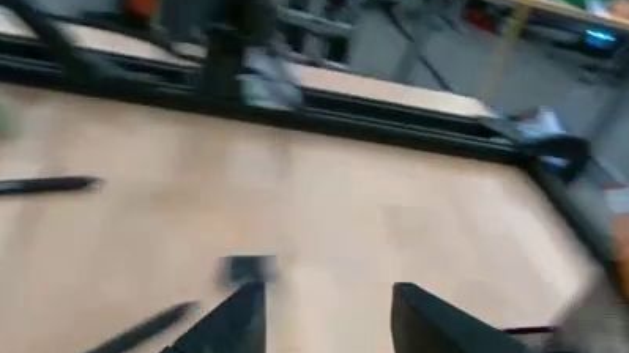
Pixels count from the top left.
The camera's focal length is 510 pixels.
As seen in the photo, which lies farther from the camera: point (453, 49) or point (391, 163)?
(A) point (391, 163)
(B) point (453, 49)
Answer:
B
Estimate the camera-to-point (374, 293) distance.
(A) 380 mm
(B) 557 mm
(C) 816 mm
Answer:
A
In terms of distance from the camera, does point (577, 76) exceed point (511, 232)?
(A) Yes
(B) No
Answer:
A
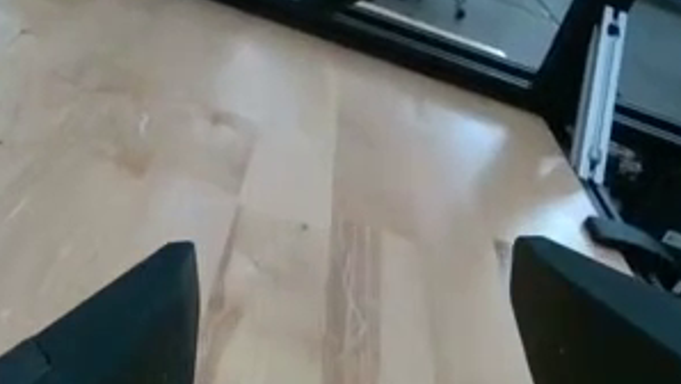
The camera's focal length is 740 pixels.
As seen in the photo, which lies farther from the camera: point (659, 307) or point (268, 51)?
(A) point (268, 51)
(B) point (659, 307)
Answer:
A
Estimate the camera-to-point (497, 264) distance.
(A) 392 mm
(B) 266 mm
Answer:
A
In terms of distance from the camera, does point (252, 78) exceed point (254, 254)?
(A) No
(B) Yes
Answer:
B
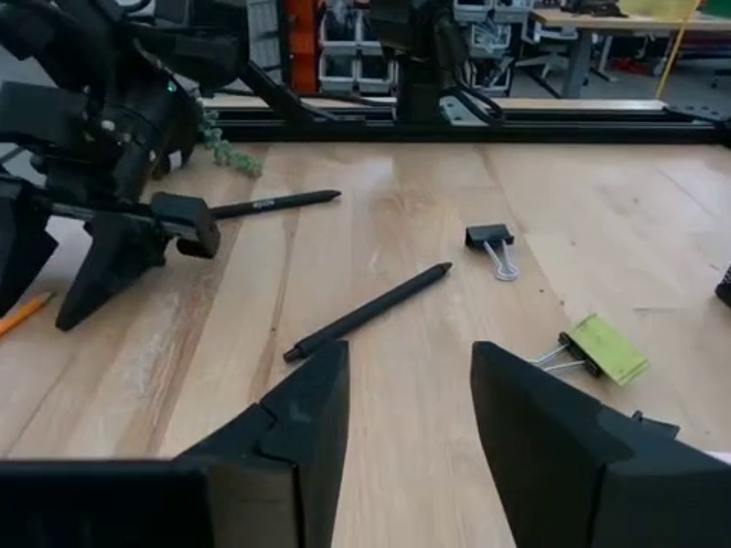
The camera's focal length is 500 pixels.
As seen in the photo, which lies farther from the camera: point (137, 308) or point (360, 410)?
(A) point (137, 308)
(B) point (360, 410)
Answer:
A
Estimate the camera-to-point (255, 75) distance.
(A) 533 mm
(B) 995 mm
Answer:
A
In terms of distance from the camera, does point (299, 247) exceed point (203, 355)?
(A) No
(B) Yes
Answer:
B
